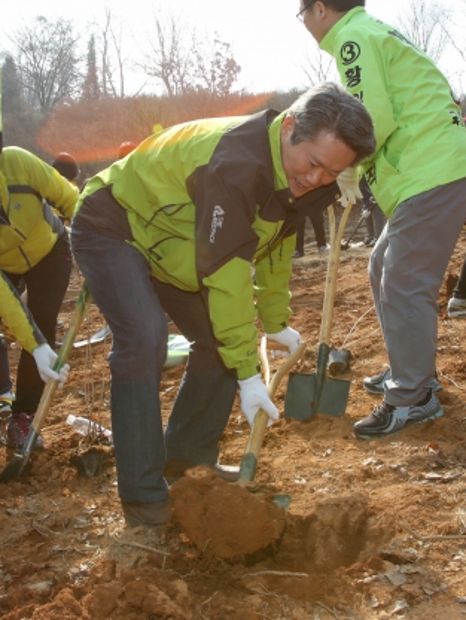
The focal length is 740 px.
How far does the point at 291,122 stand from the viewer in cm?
233

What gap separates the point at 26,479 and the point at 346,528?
160 centimetres

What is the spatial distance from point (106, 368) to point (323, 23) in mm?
2827

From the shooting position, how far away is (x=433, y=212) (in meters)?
3.32

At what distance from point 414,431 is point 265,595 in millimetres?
1408

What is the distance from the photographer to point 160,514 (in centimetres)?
276

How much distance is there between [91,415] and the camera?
148 inches

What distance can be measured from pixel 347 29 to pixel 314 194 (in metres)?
1.20

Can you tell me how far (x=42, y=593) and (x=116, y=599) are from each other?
0.32 m

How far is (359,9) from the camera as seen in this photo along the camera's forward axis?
3459mm

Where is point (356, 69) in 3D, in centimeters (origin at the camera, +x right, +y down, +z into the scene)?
(55, -107, 329)

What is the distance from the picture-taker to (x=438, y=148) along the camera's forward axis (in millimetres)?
3339

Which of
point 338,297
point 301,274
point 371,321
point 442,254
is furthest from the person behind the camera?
point 301,274

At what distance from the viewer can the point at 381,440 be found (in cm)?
341

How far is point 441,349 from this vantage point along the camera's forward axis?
4.59 metres

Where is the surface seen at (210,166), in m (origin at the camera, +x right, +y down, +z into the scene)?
(-0.07, -0.45, 2.32)

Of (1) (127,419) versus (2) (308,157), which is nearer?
(2) (308,157)

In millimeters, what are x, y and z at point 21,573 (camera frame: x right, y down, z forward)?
(-741, 922, 2597)

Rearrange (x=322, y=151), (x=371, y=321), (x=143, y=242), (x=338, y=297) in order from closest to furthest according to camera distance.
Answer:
(x=322, y=151)
(x=143, y=242)
(x=371, y=321)
(x=338, y=297)

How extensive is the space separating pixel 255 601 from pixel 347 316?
389 centimetres

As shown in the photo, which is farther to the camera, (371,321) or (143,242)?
(371,321)

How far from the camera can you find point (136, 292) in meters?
2.67
